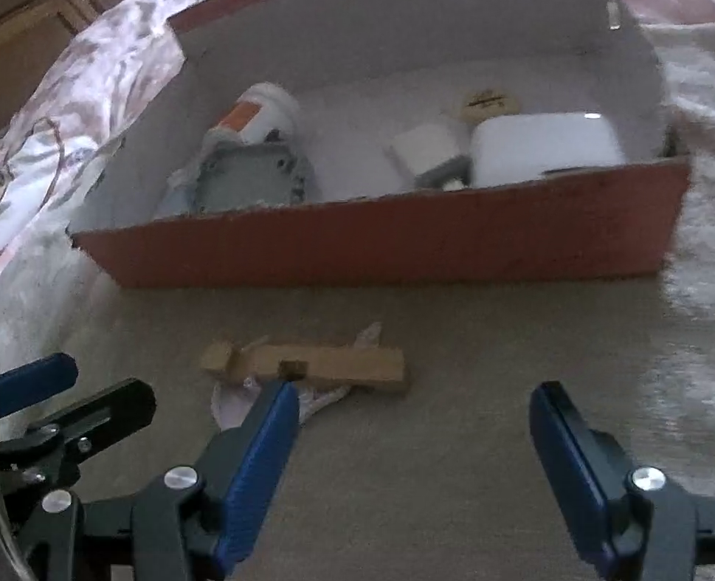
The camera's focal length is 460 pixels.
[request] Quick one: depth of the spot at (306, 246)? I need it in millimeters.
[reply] It's about 160mm away.
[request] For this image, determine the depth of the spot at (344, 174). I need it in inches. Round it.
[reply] Approximately 9in.
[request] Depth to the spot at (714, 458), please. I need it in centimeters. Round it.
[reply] Close to 10cm.
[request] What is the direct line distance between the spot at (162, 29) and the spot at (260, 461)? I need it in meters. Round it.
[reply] Around 0.79m, point to point.
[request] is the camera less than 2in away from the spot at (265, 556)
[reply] No.
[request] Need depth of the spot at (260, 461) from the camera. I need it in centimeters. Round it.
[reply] It's about 9cm away.
